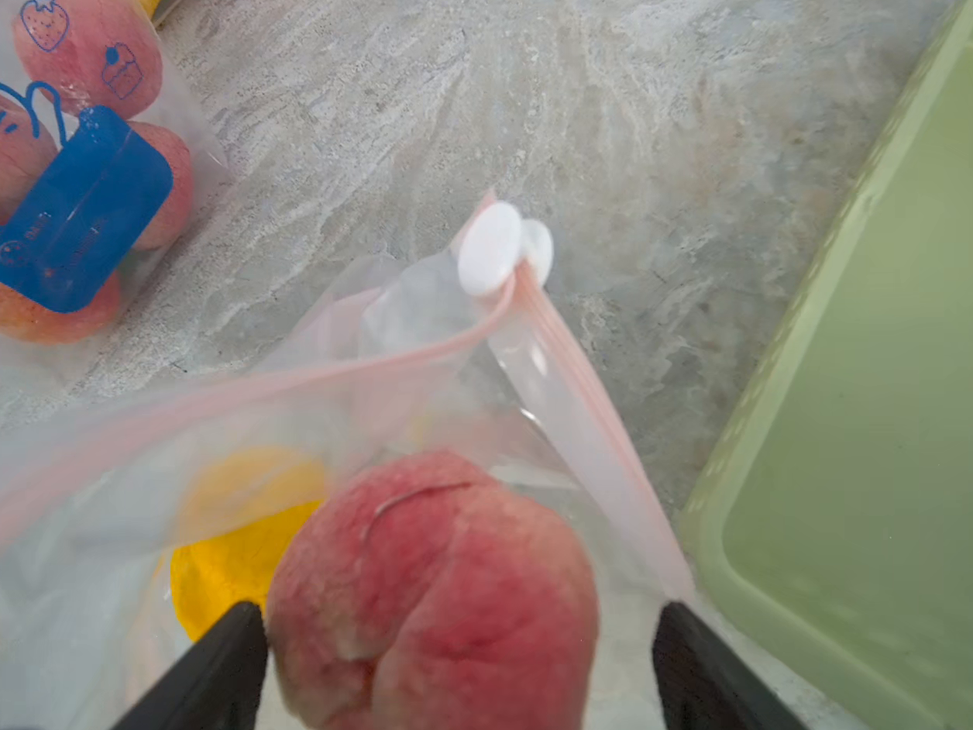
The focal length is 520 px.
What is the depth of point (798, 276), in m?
0.244
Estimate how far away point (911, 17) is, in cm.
27.2
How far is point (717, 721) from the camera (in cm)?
7.3
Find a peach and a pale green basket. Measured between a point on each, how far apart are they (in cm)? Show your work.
Peach: pixel (432, 611), depth ≈ 8.5 cm
Pale green basket: pixel (959, 527), depth ≈ 20.5 cm
Difference across the image ≈ 20.3 cm
Depth difference = 20.5 - 8.5 = 12.0 cm
Total distance = sqrt(difference across the image^2 + depth difference^2) = sqrt(20.3^2 + 12.0^2) = 23.6 cm
